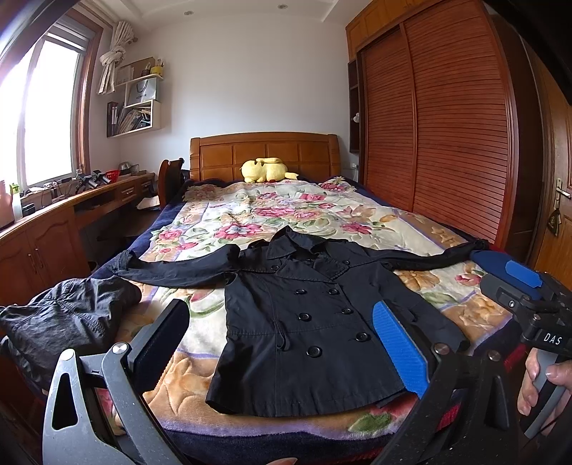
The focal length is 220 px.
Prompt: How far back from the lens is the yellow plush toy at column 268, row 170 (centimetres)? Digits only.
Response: 165.2

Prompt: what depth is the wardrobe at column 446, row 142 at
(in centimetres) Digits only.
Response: 74.6

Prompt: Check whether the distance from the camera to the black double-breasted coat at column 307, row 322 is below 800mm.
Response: yes

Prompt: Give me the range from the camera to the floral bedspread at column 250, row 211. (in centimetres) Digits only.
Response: 113.8

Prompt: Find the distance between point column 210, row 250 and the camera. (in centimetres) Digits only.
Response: 72.0

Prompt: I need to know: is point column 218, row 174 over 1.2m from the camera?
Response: yes

